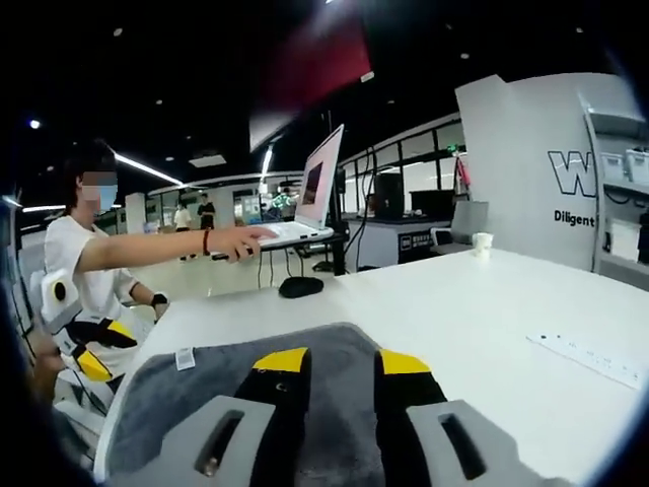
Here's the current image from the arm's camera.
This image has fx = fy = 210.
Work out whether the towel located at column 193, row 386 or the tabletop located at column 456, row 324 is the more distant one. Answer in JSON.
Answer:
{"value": "tabletop"}
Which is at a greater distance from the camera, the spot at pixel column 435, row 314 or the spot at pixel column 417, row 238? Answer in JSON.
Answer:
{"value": "spot at pixel column 417, row 238"}
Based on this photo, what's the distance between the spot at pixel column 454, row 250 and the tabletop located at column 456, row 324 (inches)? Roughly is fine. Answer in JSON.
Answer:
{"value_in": 72}
